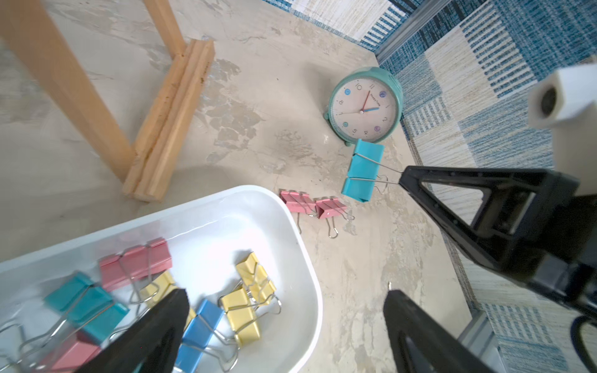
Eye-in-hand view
How far the fingers are from the pink binder clip at <140, 258>? Use a full sentence. The gap between the jaw tips and the pink binder clip at <140, 258> is about 15.8 centimeters.
How far the fingers are from the teal clock at <363, 113>? Use a full sentence. The gap between the jaw tips and the teal clock at <363, 113> is about 34.2 centimeters.
How far the fingers are from the wooden stand at <141, 163>? Use a full sentence. The gap between the jaw tips and the wooden stand at <141, 163> is about 16.4 centimeters.
How far the fingers are from the yellow clip at <262, 288>? Use a full sentence. The gap between the jaw tips and the yellow clip at <262, 288> is about 15.0 centimeters.
